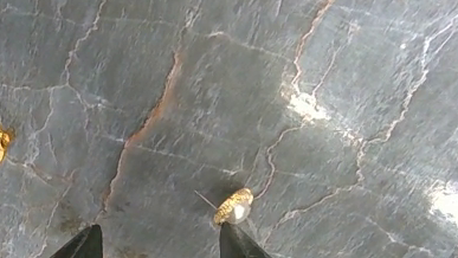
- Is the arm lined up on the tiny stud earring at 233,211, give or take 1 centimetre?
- No
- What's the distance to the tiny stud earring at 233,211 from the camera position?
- About 15.5 centimetres
